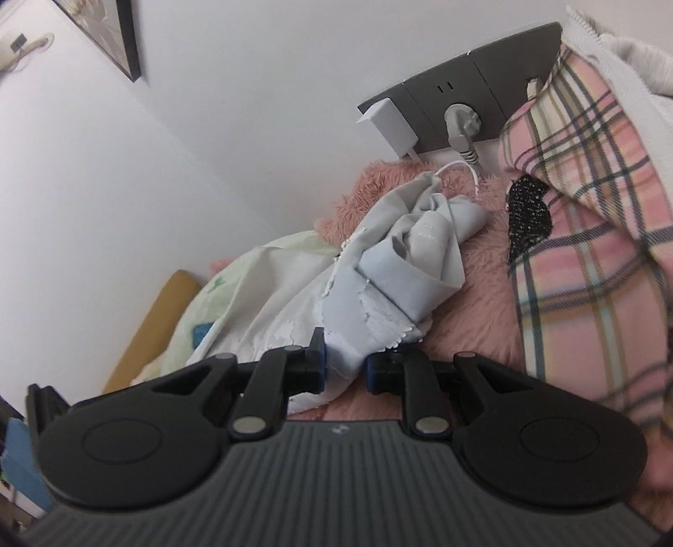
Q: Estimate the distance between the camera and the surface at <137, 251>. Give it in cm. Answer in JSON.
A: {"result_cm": 101.5}
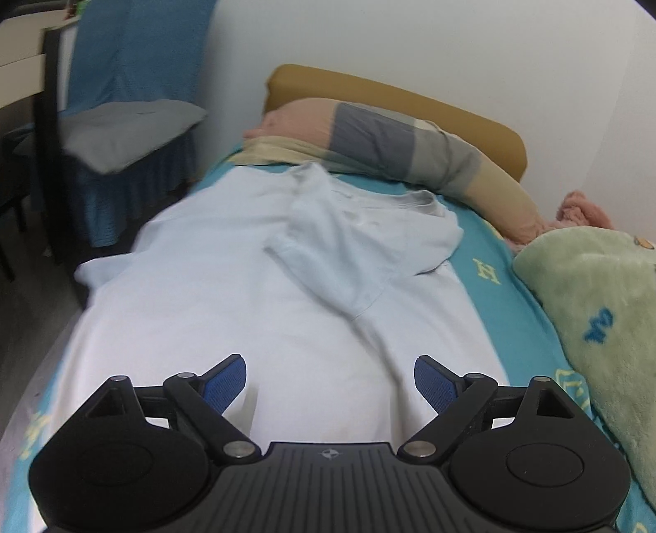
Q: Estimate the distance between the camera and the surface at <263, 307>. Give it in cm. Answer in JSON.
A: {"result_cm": 25.4}
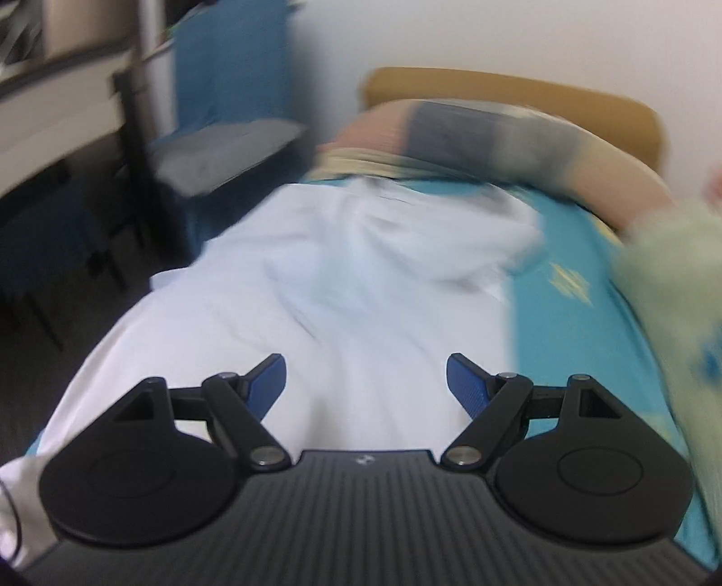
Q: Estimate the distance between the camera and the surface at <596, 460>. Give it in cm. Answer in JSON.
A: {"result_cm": 4.7}
